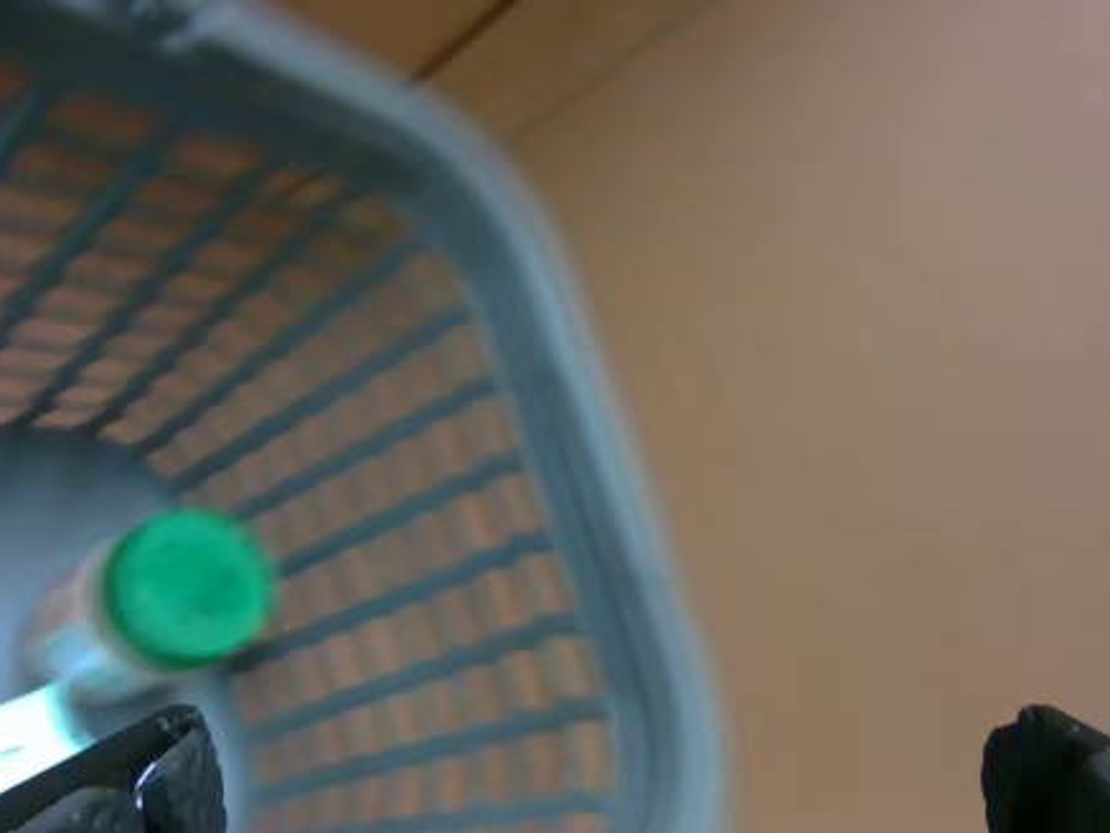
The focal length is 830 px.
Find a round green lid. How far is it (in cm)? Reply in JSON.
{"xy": [189, 567], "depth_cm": 34.1}
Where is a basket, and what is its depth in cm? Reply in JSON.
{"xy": [189, 288], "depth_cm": 33.2}
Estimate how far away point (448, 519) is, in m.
0.35
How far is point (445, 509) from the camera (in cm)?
35.6
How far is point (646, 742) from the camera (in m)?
0.30
